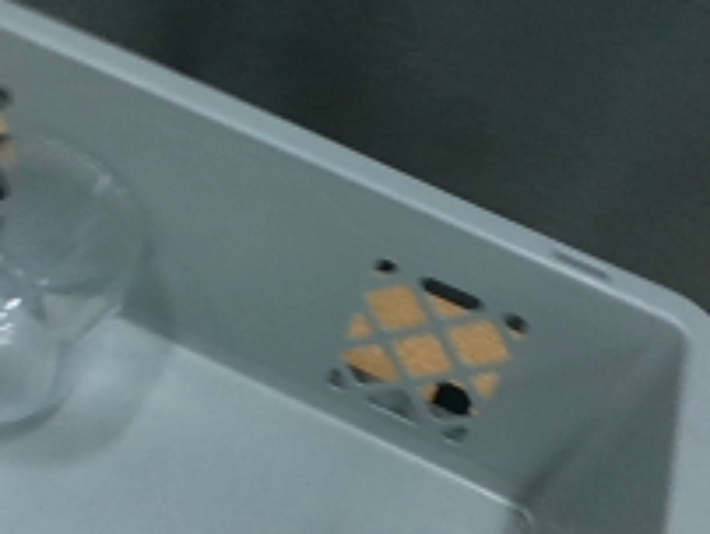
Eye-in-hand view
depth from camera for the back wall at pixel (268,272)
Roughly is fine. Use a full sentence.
The z-distance from the camera to the back wall at pixel (268,272) is 418 mm.
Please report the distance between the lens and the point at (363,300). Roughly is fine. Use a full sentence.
In camera coordinates, the point at (363,300) has a depth of 411 mm.
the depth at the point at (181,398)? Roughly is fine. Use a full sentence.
Measured from the camera, the point at (181,398) is 434 mm away.
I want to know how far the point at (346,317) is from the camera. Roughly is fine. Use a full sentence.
The depth of the point at (346,317) is 418 mm.
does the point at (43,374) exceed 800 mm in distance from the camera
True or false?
False
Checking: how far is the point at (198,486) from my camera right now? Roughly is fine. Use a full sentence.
From where the picture was taken, the point at (198,486) is about 408 mm away.
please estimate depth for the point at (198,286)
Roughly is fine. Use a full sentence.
The point at (198,286) appears at a camera distance of 433 mm.
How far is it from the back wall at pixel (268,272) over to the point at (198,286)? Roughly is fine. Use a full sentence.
The real-world distance between the back wall at pixel (268,272) and the point at (198,286) is approximately 34 mm.
